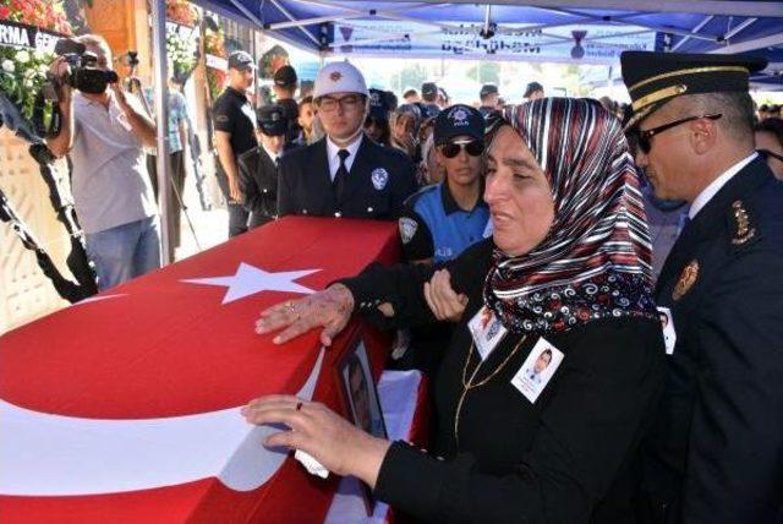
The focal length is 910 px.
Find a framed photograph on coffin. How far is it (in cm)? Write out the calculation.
Pixel: (361, 398)
Edge pixels: (354, 342), (371, 513)
Apparent size = sqrt((371 - 354)^2 + (513 - 342)^2) = 172 px
True size: about 30.3 cm
Depth = focal length * true size / apparent size = 910 * 30.3 / 172 = 160.3 cm
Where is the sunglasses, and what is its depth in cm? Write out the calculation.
Pixel: (667, 126)
Edge pixels: (639, 141), (719, 113)
Apparent size = sqrt((719 - 639)^2 + (141 - 113)^2) = 85 px
True size: about 16.1 cm
Depth = focal length * true size / apparent size = 910 * 16.1 / 85 = 172.4 cm
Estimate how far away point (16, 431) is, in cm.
120.6
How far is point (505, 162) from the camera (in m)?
1.44
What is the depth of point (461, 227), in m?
2.37
